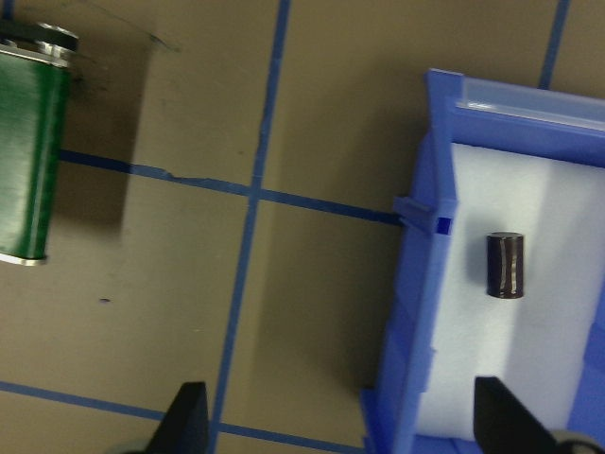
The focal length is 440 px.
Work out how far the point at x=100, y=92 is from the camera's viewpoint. 38.8 centimeters.
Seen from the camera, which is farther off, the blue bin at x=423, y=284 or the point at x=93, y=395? The point at x=93, y=395.
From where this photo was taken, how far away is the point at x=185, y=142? 39.6 centimeters.
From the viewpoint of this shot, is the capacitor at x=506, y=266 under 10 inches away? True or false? False.
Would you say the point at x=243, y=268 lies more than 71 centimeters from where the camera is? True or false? False.
